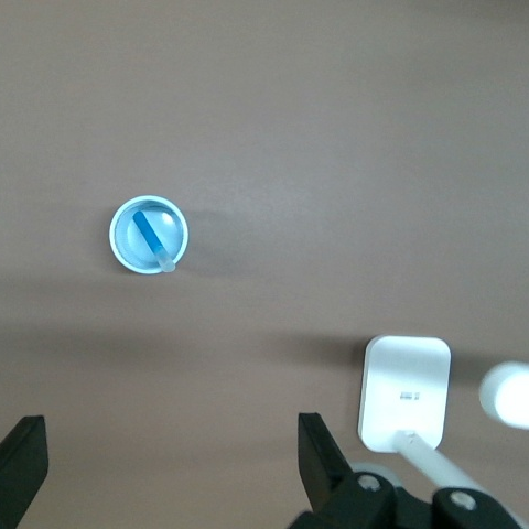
Query: In the tool frame, what's the up-or-down component of the offset to the blue marker at (155,245) from the tool axis? Roughly is fine. Reply in plain English.
Result: About 45mm up.
Query: How much left-right adjustment before the fingers are lined up with the blue marker at (155,245)? Roughly is fine. Reply in plain English.
Result: Roughly 39mm left.
Query: Teleop check — nudging the hand 500mm forward, would it still be short of the blue marker at (155,245)?
Result: nope
